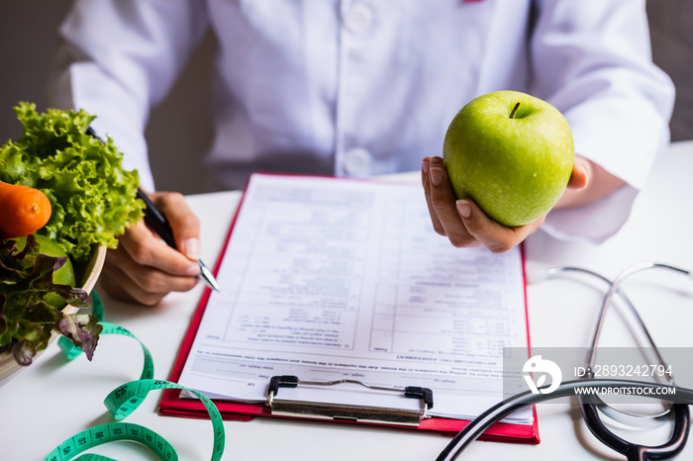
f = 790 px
Which of the black pen @ [163, 226] and the red clipboard is the camera farther from?
the black pen

Hey, how wide's the black pen @ [163, 226]?
about 1.1cm

So how far is the green apple @ [509, 155] from the red clipboard @ [262, 411]?
about 20.8cm

In the real world, how wide is the green apple @ [509, 155]?
about 7.9cm

How big is the metal clipboard clip along its longest side?
about 9.6cm

From where the camera stands, is the printed form or the green apple @ [509, 155] closer?
the green apple

